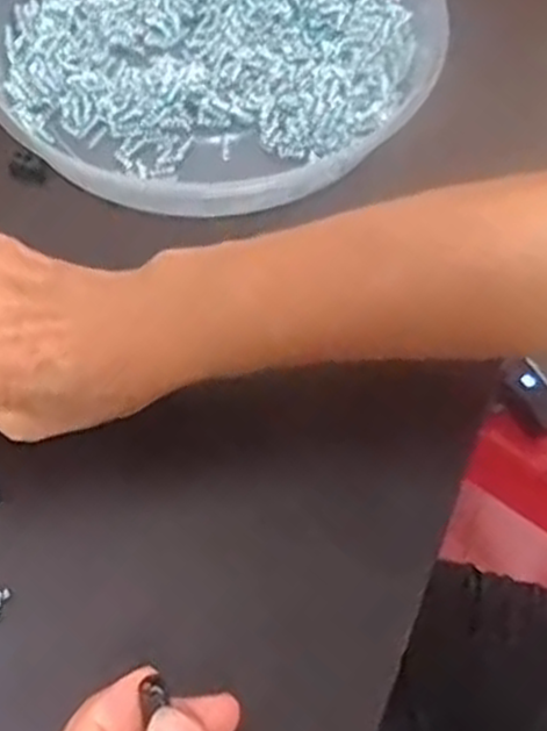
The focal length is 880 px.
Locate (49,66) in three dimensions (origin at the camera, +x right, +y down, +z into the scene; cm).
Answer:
(-12.1, -16.0, 46.1)

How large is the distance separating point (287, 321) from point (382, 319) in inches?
1.38

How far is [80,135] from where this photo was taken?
442 mm

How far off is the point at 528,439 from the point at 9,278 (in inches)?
18.81

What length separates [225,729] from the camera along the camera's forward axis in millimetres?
273

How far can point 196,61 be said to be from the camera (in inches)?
18.40

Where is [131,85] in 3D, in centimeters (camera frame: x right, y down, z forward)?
(-7.5, -14.7, 45.5)

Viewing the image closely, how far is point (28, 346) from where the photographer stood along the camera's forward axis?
295mm

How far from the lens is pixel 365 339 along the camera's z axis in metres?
0.333

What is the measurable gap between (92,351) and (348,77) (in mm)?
233

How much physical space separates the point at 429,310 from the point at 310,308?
43 mm

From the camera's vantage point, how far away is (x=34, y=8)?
479mm

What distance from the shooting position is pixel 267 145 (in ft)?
1.448

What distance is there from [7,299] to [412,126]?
1.330 ft

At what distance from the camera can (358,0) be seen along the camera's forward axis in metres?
0.475

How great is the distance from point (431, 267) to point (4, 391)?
0.512 feet

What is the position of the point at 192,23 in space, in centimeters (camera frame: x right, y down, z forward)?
(-4.6, -18.9, 48.3)

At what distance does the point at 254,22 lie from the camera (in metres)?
0.483
